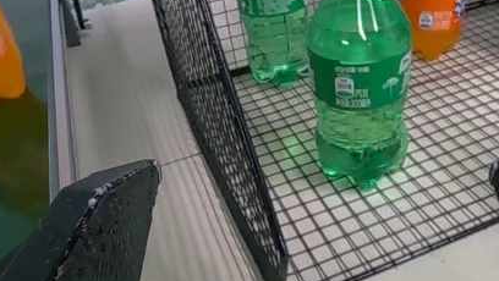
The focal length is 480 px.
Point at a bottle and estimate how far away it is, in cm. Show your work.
Location: (358, 31)
Edges: (310, 57), (410, 57)
Span in pixels = 410 − 310 = 100 px
Real span ≈ 5.6 cm
Depth = focal length × real span / span in pixels = 480 × 5.6 / 100 = 26.9 cm
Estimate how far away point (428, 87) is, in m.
0.412
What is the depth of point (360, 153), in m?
0.303
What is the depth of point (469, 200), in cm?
30.3
